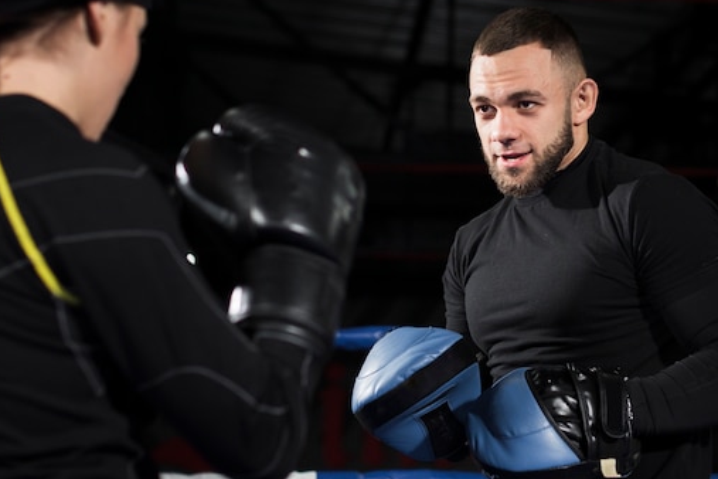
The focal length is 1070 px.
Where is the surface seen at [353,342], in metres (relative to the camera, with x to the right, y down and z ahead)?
(-0.01, 0.27, 2.78)

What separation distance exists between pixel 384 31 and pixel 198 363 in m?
7.00

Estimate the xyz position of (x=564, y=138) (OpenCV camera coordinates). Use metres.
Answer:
(0.35, -0.17, 1.83)

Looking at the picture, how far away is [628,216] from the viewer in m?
1.64

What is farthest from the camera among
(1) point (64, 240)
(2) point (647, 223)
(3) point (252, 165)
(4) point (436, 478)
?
(4) point (436, 478)

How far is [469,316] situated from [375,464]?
7745 mm

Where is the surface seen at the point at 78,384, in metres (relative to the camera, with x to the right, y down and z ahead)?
(-0.24, 0.13, 0.93)

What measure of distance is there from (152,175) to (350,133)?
891 cm

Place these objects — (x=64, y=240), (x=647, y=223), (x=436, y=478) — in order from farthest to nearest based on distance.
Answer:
(x=436, y=478) > (x=647, y=223) > (x=64, y=240)

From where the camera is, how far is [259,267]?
103cm

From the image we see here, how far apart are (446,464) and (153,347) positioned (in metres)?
8.36

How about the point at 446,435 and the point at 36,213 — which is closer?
the point at 36,213

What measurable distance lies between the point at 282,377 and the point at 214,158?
0.23 meters

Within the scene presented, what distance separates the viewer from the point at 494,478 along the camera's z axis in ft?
5.36

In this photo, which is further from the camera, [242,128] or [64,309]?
[242,128]

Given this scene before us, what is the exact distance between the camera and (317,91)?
8.68m

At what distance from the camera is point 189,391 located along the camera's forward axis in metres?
0.90

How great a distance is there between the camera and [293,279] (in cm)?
102

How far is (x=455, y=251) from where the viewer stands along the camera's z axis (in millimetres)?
1988

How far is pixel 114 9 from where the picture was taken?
0.99 m

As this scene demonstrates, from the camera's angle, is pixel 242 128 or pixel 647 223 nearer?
pixel 242 128

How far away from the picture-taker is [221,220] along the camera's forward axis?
3.41 ft

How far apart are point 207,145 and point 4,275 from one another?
26 cm
